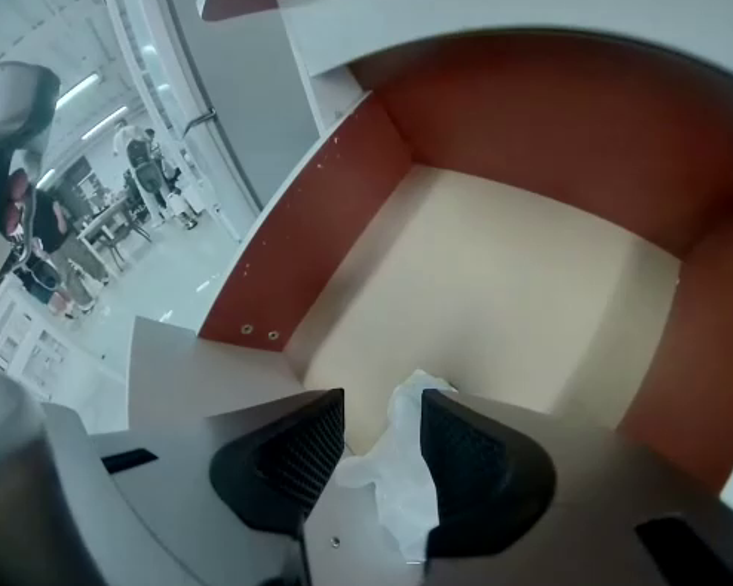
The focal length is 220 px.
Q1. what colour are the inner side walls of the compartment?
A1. They're a reddish brown.

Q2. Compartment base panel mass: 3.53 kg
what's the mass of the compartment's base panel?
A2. 3.53 kg

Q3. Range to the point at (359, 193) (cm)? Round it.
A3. 20

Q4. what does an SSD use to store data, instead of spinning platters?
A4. flash memory chips

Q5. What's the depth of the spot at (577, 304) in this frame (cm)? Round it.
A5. 12

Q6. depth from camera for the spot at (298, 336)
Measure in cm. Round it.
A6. 23

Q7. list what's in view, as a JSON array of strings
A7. ["gripper jaws", "crumpled white tissue or cloth", "open compartment", "door with handle", "people", "table", "ceiling lights"]

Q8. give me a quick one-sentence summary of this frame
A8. A wrist-camera view of a two-jaw gripper around a crumpled white piece of tissue or cloth at an open compartment, with people in a bright room in the background.

